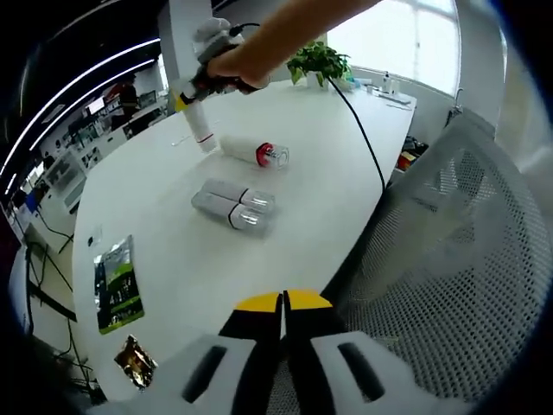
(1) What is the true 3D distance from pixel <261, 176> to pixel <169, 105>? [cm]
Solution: Roughly 229.9cm in a straight line.
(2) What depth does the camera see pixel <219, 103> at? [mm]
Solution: The depth is 851mm.
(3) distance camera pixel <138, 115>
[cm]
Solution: I'd say 165.0cm.
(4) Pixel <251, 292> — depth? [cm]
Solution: 18.0cm from the camera.
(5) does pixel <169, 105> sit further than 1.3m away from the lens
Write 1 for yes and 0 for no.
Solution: 1
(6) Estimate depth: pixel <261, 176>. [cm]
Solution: 32.0cm, roughly.
